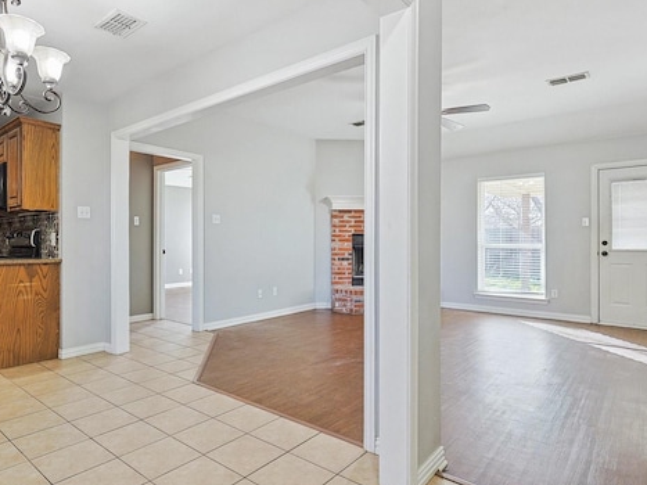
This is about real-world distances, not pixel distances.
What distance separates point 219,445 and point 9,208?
3.29 meters

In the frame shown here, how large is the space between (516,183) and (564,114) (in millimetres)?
1421

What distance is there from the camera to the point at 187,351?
13.7ft

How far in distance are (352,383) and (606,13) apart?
3173 millimetres

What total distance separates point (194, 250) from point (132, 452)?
10.2 ft

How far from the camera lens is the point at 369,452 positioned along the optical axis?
2.28m

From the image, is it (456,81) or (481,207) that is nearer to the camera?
(456,81)

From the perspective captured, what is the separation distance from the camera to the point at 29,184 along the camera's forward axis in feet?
12.1

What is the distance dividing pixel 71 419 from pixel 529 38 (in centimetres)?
426

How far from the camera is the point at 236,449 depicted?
7.37ft

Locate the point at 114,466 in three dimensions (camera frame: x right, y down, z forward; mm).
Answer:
(-1050, 1120, 2003)

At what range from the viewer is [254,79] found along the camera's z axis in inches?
111

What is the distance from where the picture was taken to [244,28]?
2.78 m

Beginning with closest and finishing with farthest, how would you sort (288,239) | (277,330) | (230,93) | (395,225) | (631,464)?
(395,225) < (631,464) < (230,93) < (277,330) < (288,239)

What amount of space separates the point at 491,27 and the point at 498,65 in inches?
31.0

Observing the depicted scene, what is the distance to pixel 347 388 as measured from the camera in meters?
3.24

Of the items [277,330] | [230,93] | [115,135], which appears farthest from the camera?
[277,330]

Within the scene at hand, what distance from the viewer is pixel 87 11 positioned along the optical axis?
2.50m

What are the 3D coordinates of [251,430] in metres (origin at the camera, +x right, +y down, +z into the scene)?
(-0.44, 1.12, 2.49)

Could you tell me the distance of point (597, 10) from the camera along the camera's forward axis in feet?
10.2

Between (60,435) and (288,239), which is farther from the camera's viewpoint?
(288,239)

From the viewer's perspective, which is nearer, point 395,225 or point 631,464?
point 395,225

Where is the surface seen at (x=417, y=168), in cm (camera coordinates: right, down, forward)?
(40, -32, 190)
